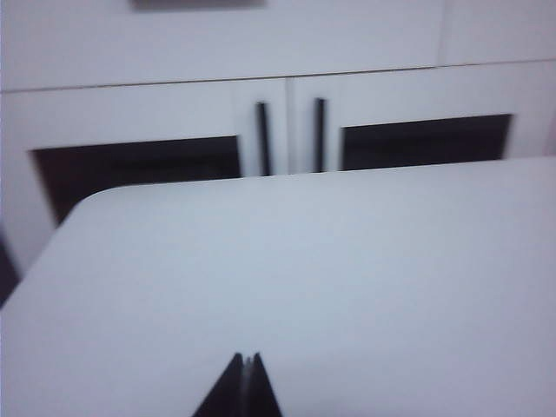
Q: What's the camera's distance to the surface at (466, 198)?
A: 0.438 meters
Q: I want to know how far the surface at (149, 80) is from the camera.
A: 0.475 meters
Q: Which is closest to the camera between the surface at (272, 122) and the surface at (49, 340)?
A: the surface at (49, 340)
